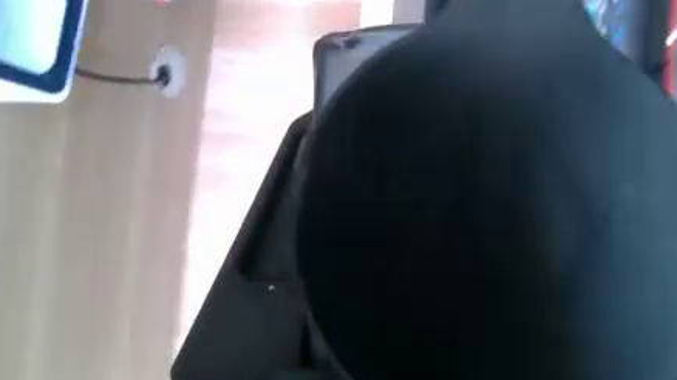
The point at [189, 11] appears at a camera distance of 59.8 cm.
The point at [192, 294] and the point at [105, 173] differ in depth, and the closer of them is the point at [105, 173].
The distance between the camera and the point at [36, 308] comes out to 45.0 cm.
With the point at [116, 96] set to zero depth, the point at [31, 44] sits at -17.1 cm.
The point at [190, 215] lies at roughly 62.1 cm from the camera.
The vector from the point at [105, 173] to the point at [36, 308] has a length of 13.1 cm.
